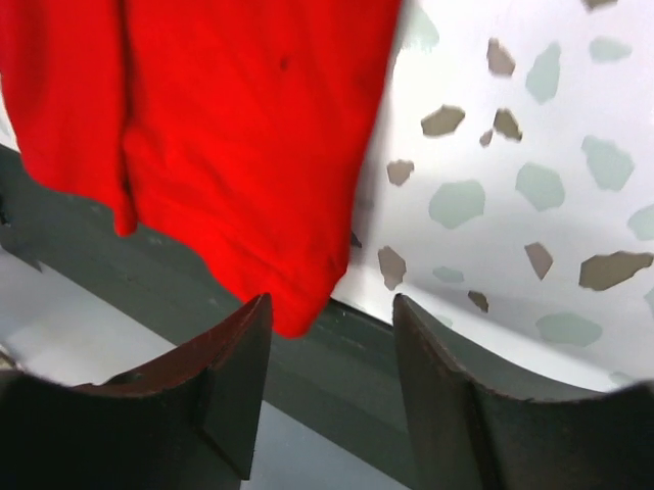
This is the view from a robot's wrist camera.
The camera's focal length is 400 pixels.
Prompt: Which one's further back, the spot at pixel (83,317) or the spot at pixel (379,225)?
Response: the spot at pixel (83,317)

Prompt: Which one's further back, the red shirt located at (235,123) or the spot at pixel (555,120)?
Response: the red shirt located at (235,123)

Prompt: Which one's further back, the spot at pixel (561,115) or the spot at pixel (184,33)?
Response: the spot at pixel (184,33)

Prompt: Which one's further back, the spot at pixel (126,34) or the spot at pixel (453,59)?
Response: the spot at pixel (126,34)

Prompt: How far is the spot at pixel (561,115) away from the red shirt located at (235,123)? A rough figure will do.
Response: 112 millimeters

